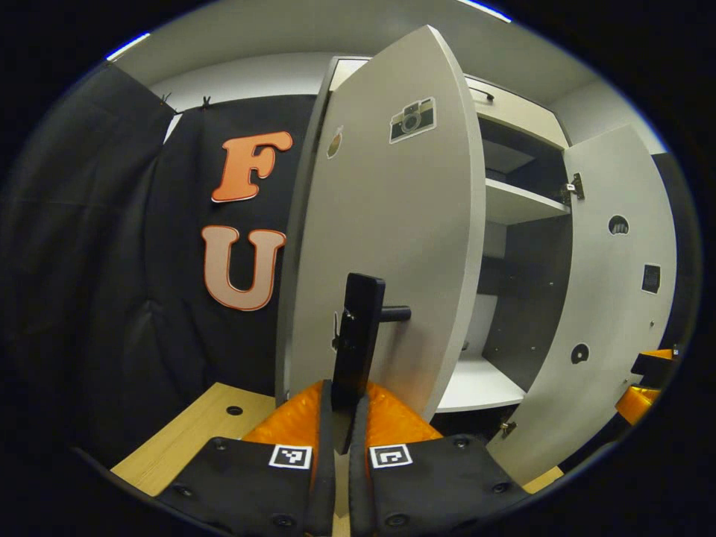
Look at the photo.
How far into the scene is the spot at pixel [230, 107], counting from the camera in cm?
65.8 centimetres
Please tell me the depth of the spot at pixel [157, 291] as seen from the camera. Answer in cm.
62.6 centimetres
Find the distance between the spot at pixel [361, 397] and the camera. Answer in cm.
10.3 centimetres
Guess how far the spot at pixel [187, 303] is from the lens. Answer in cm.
68.5 centimetres
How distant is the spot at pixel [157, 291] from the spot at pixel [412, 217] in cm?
90.0 centimetres
